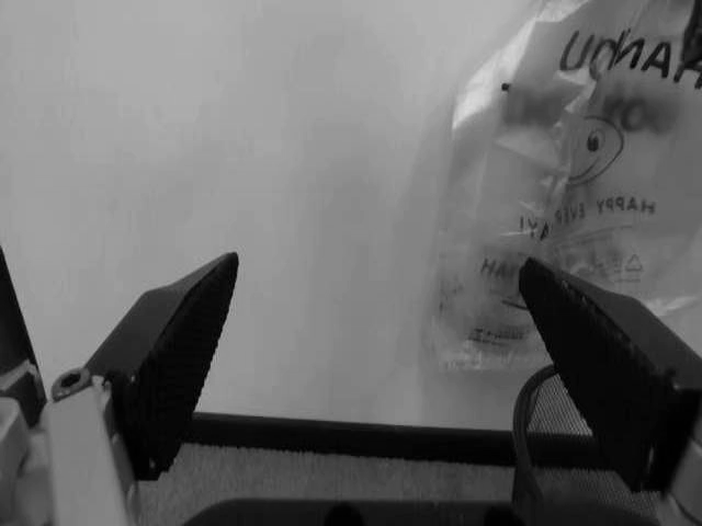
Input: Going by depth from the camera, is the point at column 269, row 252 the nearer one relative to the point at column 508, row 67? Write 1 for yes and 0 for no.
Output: 0
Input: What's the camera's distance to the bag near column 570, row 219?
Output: 17.6 inches
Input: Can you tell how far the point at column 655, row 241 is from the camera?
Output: 18.1 inches
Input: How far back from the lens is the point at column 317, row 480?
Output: 22.9 inches
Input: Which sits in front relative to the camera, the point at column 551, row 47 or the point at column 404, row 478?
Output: the point at column 551, row 47
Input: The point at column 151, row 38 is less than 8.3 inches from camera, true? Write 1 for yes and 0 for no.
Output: 0
